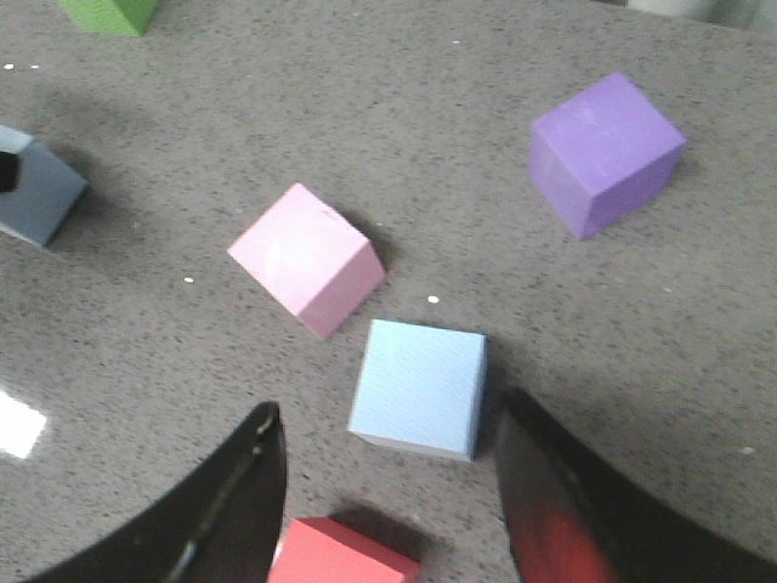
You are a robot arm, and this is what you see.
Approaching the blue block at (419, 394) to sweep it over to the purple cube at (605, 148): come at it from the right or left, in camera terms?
Left.

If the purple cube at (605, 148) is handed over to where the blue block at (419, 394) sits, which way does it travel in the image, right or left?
Left.

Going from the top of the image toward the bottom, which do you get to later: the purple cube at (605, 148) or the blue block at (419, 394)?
The blue block.

